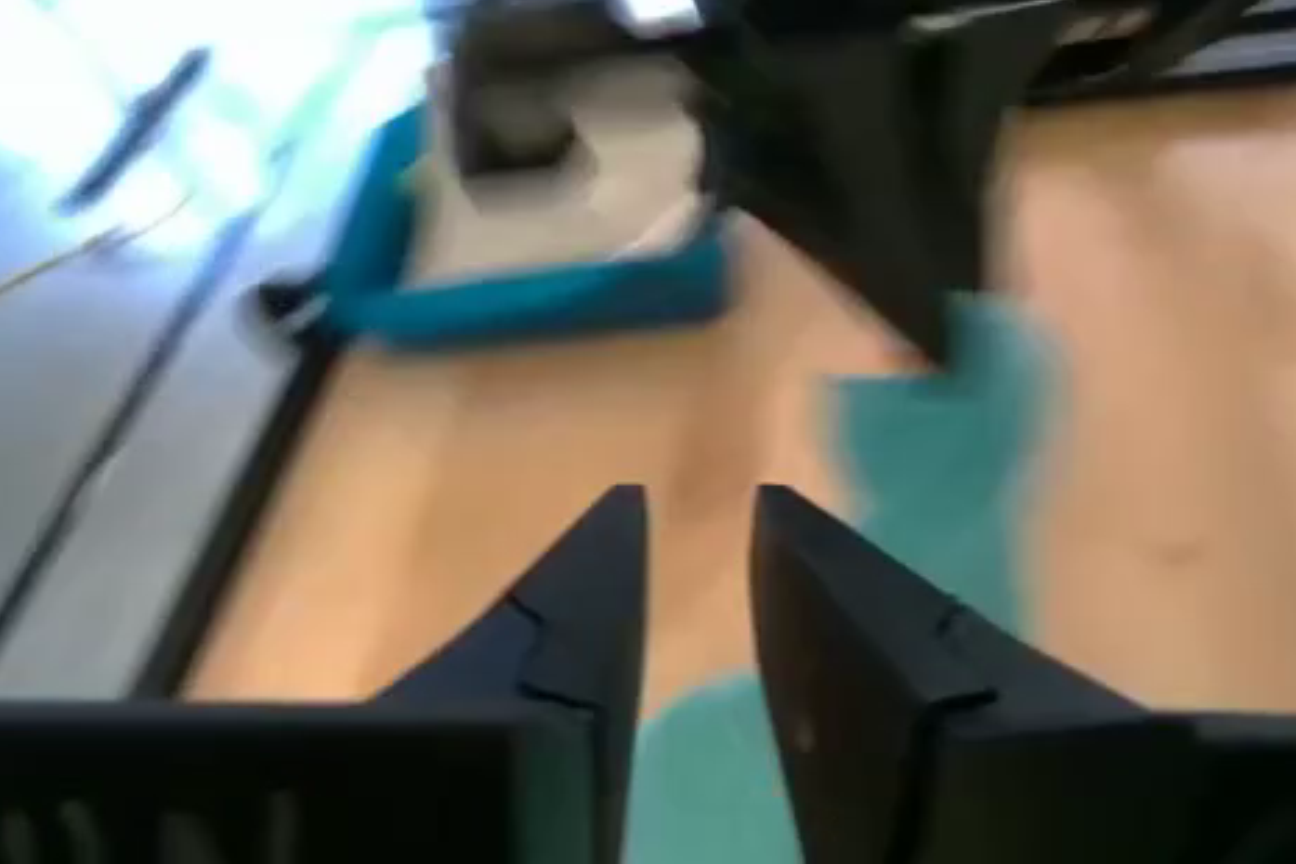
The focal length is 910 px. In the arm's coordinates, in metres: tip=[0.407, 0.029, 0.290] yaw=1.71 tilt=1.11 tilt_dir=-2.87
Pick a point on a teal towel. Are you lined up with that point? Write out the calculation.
Teal towel: pixel (935, 433)
Going straight down, the gripper lands: below the picture
Error right in the picture ≈ 0.071 m
Error up in the picture ≈ 0.219 m
Picture right, in the arm's axes = (cos(yaw), sin(yaw)) = (cos(1.71), sin(1.71)) = (-0.139, 0.990)
Picture up, in the arm's axes = (-sin(yaw), cos(yaw)) = (-0.990, -0.139)
Move = error right · picture right + error up · picture up = 0.071 · (-0.139, 0.990) + 0.219 · (-0.990, -0.139) = (-0.227, 0.040) m
Target = tip + move = (0.407, 0.029) + (-0.227, 0.040) = (0.180, 0.069) m
Length of the move = √((-0.227)² + 0.040²) = 0.230 m
Lined up (within 0.02 m)? 0.230 ≥ 0.02, so no
